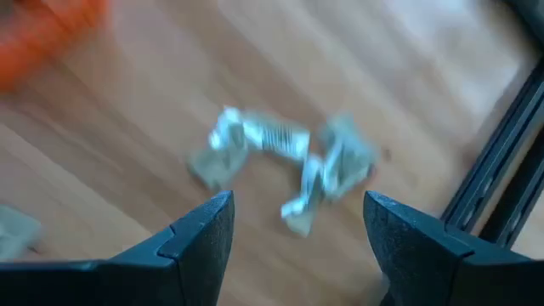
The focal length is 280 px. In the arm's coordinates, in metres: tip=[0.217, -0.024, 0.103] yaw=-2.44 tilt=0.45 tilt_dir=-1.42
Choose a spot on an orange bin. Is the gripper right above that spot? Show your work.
Orange bin: pixel (46, 24)
Going straight down, the gripper lands at: (253, 180)
Error right in the picture ≈ -0.142 m
Error up in the picture ≈ 0.108 m
Picture right, in the arm's axes = (cos(yaw), sin(yaw)) = (cos(-2.44), sin(-2.44)) = (-0.764, -0.645)
Picture up, in the arm's axes = (-sin(yaw), cos(yaw)) = (0.645, -0.764)
Move = error right · picture right + error up · picture up = -0.142 · (-0.764, -0.645) + 0.108 · (0.645, -0.764) = (0.178, 0.009) m
New position = tip + move = (0.217, -0.024) + (0.178, 0.009) = (0.395, -0.015) m
Distance to move = √(0.178² + 0.009²) = 0.178 m
Lined up (within 0.02 m)? 0.178 ≥ 0.02, so no
